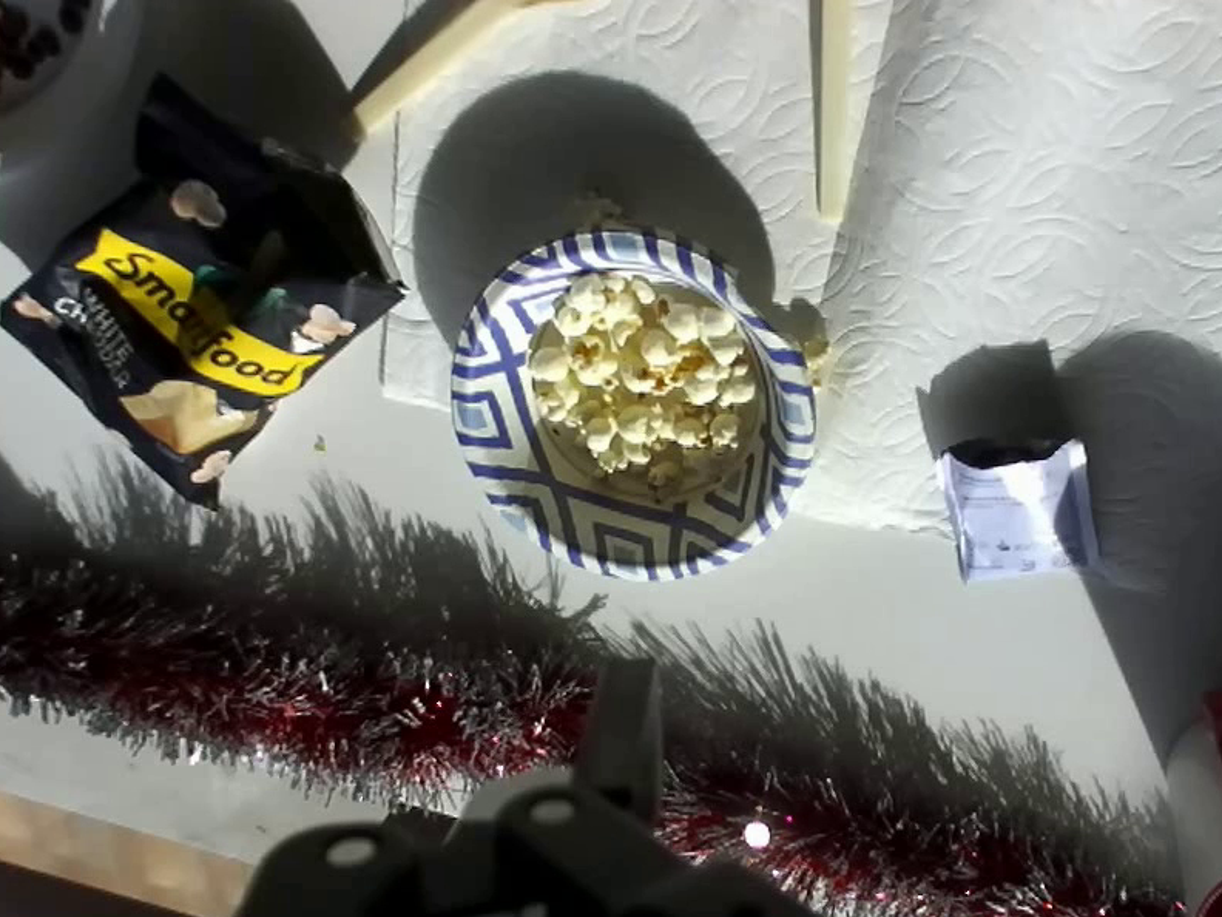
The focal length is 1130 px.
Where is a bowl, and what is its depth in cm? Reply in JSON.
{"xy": [633, 534], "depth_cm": 49.9}
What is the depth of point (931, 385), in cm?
47.5
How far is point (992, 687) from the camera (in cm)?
54.3
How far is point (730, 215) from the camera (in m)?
0.456
